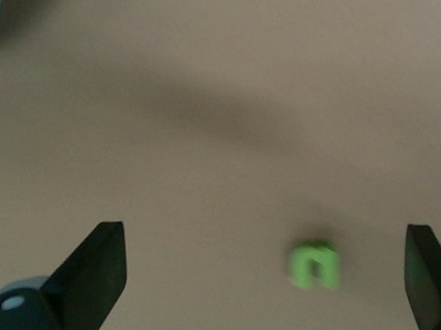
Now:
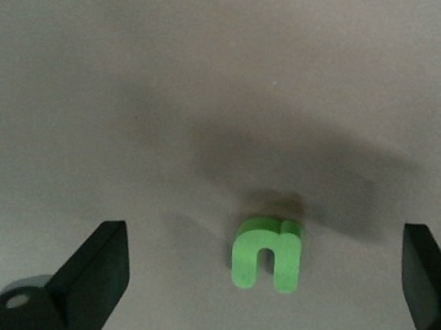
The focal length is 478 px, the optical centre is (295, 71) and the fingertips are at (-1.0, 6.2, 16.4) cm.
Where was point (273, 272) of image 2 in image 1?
[320, 276]
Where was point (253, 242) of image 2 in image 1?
[301, 255]
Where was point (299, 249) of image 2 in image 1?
[334, 258]
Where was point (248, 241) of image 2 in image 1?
[297, 255]
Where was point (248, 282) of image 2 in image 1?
[304, 285]
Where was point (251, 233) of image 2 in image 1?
[298, 250]
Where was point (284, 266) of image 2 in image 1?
[326, 270]
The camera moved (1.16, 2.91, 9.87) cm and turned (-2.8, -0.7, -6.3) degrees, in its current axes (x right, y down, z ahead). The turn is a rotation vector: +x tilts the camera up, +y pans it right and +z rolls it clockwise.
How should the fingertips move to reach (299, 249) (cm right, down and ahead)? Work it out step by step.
Match in image 1: (334, 258)
Lens distortion: small, but the parallax is too slight for a reliable depth
Estimated depth ≈ 15.8 cm
Right of the camera = (x - centre x) × depth / focal length = (299 - 295) × 15.8 / 478 = 0.1 cm
Down from the camera = (y - centre y) × depth / focal length = (249 - 71) × 15.8 / 478 = 5.9 cm
Offset = (right, down, depth) - fingertips = (0.1, 5.9, 15.8) - (-1.0, 6.2, 16.4) = (1.1, -0.3, -0.6) cm
Is that point where the fingertips would close? yes
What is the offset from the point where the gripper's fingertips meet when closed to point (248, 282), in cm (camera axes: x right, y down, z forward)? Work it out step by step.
Match in image 1: (304, 285)
Lens distortion: small
With the camera's turn undone = (304, 285) rotated by (2.8, 0.7, 6.3) degrees = (288, 258)
Parallax in x = 288 - 248 = 40 px
Pixels from centre = 288 - 295 = -7 px
Depth = (focal length × move right - pixels from centre × move ahead) / parallax = (478 × 1.16 - (-7) × 9.87) / 40 = (554.48 - (-69.09)) / 40 = 623.57 / 40 = 15.6 cm
Right of the camera = (x - centre x) × depth / focal length = (248 - 295) × 15.6 / 478 = -1.5 cm
Down from the camera = (y - centre y) × depth / focal length = (282 - 71) × 15.6 / 478 = 6.9 cm
Offset = (right, down, depth) - fingertips = (-1.5, 6.9, 15.6) - (-1.0, 6.2, 16.4) = (-0.5, 0.7, -0.8) cm
Is that point where the fingertips would close? yes
